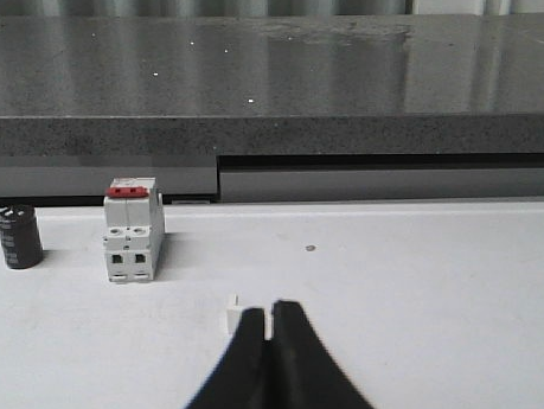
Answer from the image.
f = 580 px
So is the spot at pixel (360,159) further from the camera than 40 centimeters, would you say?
yep
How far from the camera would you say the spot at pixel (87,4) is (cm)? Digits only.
100.5
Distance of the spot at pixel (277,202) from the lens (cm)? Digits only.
60.1
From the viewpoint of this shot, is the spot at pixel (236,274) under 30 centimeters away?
nope
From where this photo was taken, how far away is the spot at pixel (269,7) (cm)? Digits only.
99.2
